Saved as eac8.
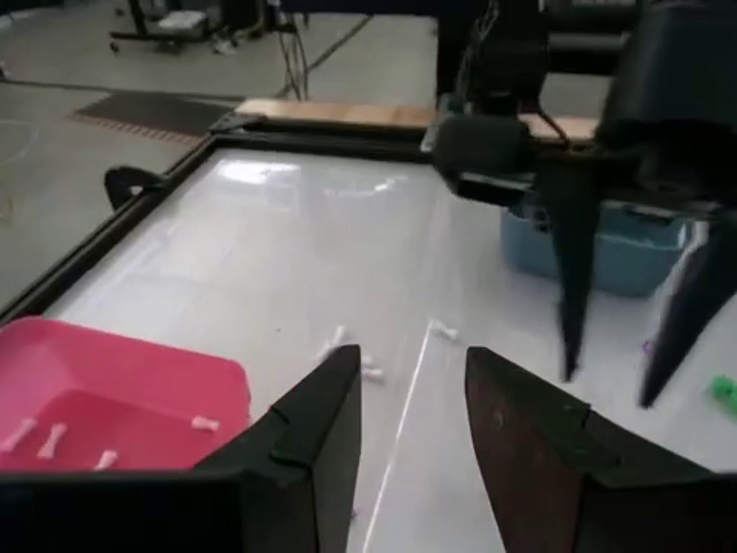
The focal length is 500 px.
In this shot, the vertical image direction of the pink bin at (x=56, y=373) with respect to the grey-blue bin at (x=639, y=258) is down.
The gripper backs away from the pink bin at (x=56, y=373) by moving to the right.
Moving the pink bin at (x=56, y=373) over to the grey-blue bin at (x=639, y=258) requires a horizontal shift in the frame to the right.
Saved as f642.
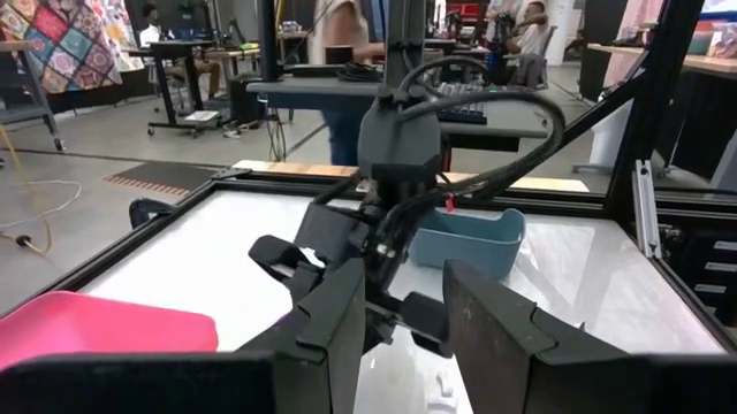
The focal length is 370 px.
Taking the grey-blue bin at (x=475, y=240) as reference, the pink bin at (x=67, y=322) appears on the left side in the photo.
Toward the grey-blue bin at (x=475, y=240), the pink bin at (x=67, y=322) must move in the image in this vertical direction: up.
